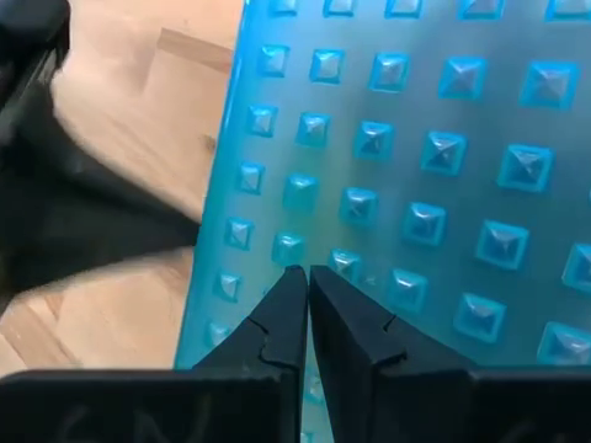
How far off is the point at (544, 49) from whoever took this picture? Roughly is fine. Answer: 11 centimeters
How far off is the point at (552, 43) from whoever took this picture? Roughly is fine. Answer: 11 centimeters
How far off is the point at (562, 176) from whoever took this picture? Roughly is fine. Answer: 11 centimeters
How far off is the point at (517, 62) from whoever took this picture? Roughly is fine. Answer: 12 centimeters
